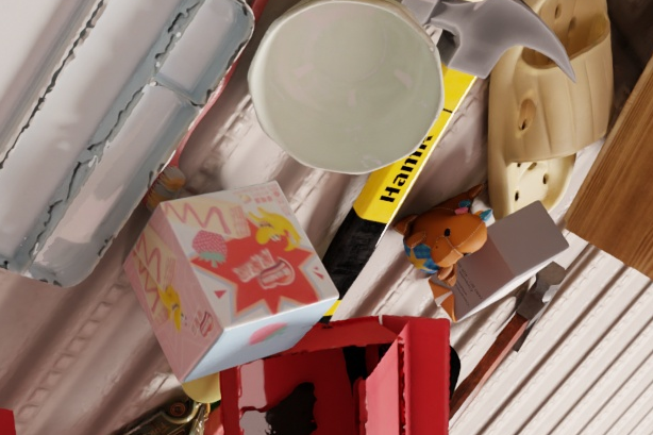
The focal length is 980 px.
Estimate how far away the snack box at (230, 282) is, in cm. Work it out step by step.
Edge pixels: (191, 195), (267, 357)
Physical size ≈ 11.6 cm
Size in the image = √((267 − 191)² + (357 − 195)²) = 179 px
Distance from the camera = focal length × physical size / size in the image = 980 × 11.6 / 179 = 63.5 cm
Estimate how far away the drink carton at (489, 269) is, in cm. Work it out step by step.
Edge pixels: (438, 304), (552, 218)
Physical size ≈ 12.5 cm
Size in the image = √((552 − 438)² + (304 − 218)²) = 143 px
Distance from the camera = focal length × physical size / size in the image = 980 × 12.5 / 143 = 85.7 cm
